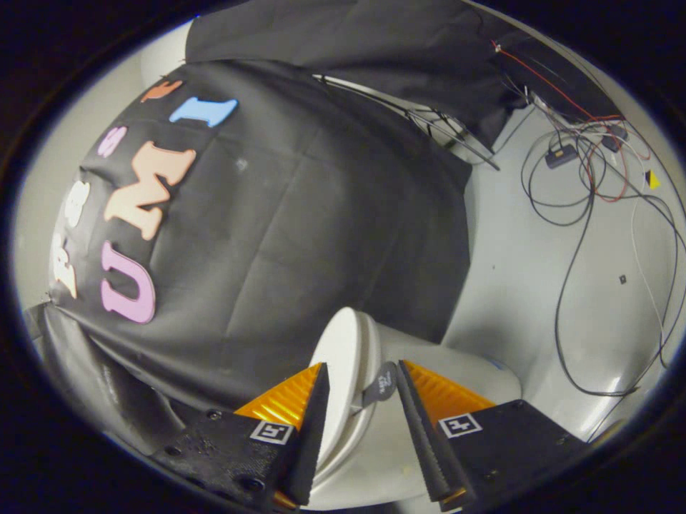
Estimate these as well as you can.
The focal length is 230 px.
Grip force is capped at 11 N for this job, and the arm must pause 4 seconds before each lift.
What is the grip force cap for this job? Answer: 11 N
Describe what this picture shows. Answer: A two-fingered gripper is at a white rounded container, with colorful letters on a black sheet to the left and loose cables on a pale surface to the right.
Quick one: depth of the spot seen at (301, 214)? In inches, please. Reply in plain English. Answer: Seen from the camera, the spot seen at (301, 214) lies at a depth of 23 inches.
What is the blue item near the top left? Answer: A letter I
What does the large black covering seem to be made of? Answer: It seems to be made of fabric.
